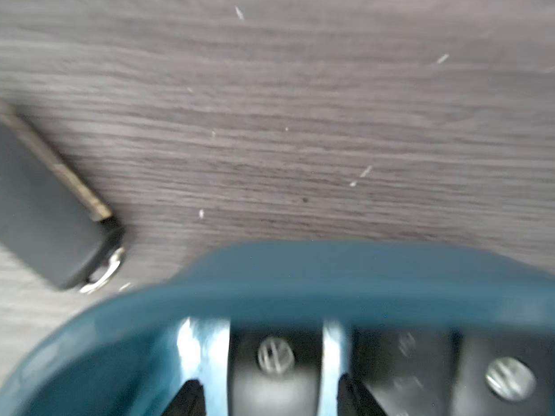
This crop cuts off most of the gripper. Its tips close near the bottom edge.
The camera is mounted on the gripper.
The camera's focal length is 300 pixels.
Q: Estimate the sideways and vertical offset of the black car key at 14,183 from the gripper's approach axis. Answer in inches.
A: Move the gripper 3.2 inches left and 2.2 inches up.
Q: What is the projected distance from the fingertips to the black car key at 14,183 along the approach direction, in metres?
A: 0.031 metres more.
